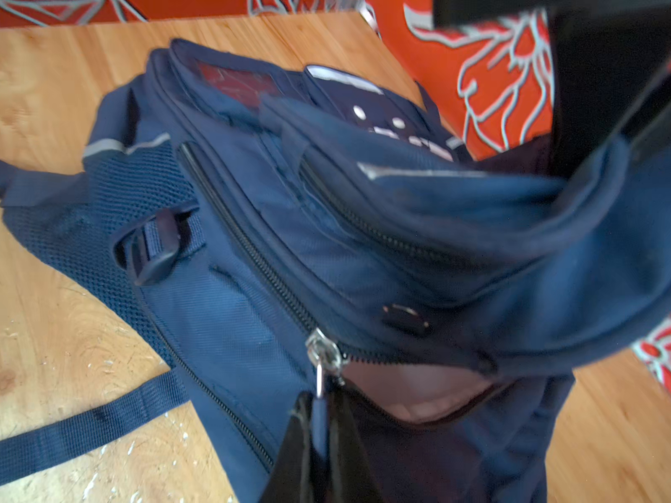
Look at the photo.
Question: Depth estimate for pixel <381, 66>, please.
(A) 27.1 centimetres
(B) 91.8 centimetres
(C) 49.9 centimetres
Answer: (C) 49.9 centimetres

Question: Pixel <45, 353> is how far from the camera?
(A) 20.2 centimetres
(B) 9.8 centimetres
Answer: (A) 20.2 centimetres

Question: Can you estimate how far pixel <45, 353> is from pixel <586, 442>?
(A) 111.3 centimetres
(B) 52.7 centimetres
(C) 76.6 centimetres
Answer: (B) 52.7 centimetres

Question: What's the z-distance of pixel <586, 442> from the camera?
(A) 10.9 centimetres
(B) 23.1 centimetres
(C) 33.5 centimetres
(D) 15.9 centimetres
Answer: (C) 33.5 centimetres

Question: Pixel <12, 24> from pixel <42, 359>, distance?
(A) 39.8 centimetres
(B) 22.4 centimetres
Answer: (A) 39.8 centimetres

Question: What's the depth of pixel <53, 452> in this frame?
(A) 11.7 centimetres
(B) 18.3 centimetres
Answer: (B) 18.3 centimetres

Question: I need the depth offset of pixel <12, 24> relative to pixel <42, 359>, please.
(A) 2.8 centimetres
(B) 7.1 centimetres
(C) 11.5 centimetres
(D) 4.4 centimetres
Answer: (C) 11.5 centimetres

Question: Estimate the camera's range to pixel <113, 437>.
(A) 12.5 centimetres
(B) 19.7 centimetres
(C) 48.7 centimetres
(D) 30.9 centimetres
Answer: (B) 19.7 centimetres

